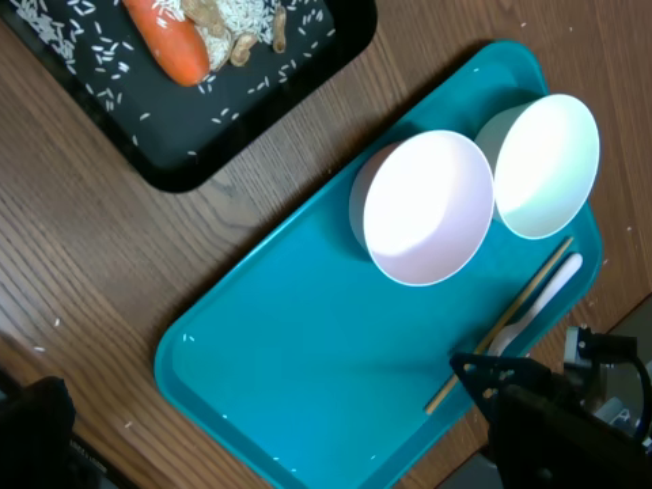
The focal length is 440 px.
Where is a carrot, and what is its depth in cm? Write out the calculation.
Position in the image: (177, 46)
Edges: (148, 48), (192, 24)
Span in pixels = √((192 − 148)² + (48 − 24)²) = 50 px
Actual span ≈ 3.0 cm
Depth = focal length × actual span / span in pixels = 440 × 3.0 / 50 = 26.4 cm
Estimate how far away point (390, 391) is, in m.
0.436
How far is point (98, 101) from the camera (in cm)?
27.5
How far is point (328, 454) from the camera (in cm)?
42.9
